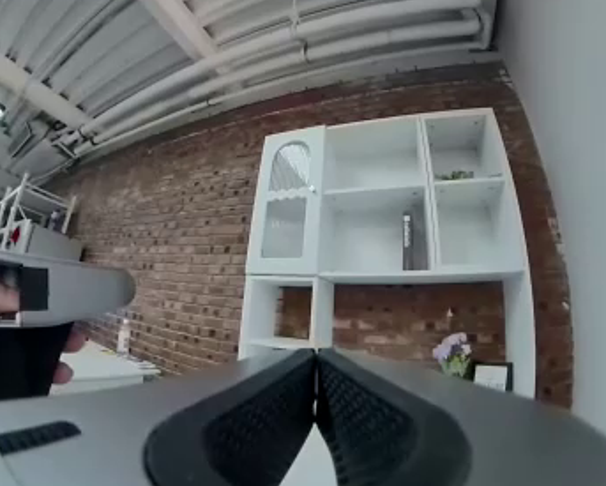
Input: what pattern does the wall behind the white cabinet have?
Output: It has a brick pattern with rows of reddish-brown bricks.
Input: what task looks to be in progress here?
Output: Possibly placing or picking items at a shelf
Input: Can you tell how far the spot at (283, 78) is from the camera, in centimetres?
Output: 155 centimeters
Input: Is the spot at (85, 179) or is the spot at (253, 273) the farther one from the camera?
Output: The spot at (85, 179)
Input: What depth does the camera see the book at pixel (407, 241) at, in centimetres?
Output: 93 centimeters
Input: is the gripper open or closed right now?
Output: It looks closed, with the two black fingertips meeting in the middle.
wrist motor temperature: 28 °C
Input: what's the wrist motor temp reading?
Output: 28 °C
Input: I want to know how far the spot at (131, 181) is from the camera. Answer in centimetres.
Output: 218 centimeters
